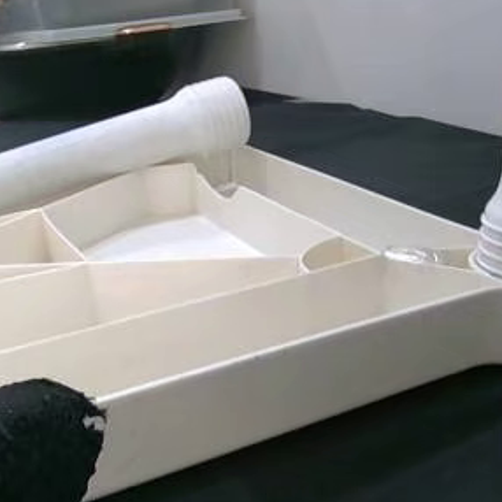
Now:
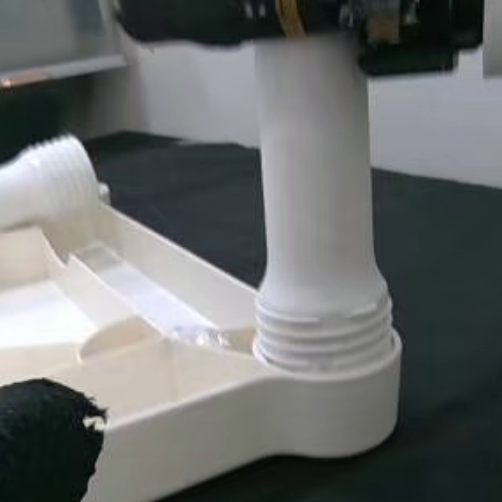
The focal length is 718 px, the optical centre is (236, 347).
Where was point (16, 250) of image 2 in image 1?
[169, 184]
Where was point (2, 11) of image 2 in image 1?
out of view
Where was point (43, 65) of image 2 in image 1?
[162, 15]
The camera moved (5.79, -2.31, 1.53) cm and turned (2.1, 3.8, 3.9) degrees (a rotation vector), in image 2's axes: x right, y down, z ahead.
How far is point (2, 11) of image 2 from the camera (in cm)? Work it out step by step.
Same point in image 1: out of view, so can't triangulate
Depth by eye ~ 79.3 cm
